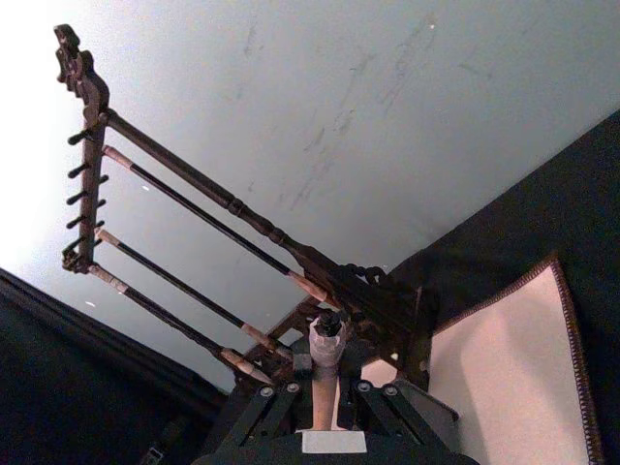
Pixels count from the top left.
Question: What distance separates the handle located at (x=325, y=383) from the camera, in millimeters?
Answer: 153 mm

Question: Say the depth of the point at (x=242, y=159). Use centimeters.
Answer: 47.6 cm

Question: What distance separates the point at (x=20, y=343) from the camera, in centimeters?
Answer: 100.4 cm

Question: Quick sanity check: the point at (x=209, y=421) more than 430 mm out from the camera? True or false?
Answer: true

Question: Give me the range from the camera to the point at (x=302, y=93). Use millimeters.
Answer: 386 mm

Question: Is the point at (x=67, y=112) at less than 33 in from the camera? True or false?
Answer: true

